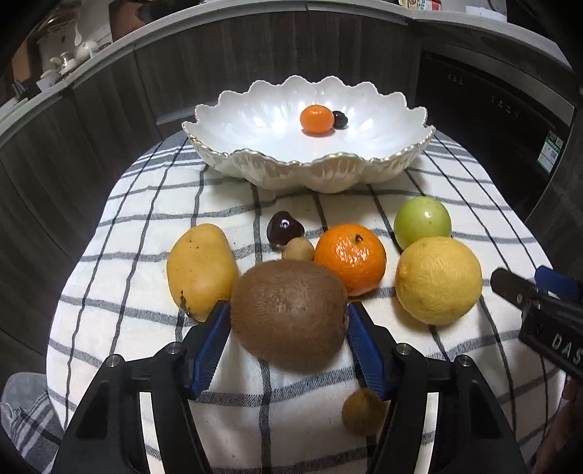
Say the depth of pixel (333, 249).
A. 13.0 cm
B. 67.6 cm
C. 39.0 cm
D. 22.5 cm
A
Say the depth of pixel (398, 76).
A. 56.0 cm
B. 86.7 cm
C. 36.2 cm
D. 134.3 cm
A
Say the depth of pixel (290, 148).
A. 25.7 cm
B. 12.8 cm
A
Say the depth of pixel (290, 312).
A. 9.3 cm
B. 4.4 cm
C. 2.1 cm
A
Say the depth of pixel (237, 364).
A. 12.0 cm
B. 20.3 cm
A
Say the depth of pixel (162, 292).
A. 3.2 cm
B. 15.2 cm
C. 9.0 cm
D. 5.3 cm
B
